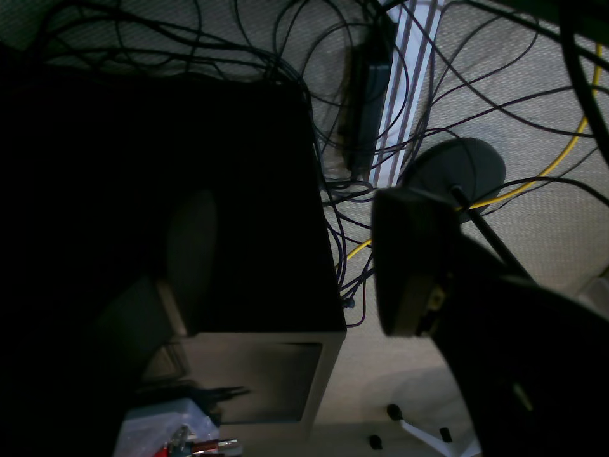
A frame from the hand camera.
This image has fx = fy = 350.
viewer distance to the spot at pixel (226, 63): 21.5 inches.
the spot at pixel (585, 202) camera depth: 31.1 inches.
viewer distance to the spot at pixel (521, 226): 32.5 inches.
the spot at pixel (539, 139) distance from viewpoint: 26.6 inches.
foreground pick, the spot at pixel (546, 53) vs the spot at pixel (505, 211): The spot at pixel (546, 53).
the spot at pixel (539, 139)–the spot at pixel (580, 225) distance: 12.1 inches.
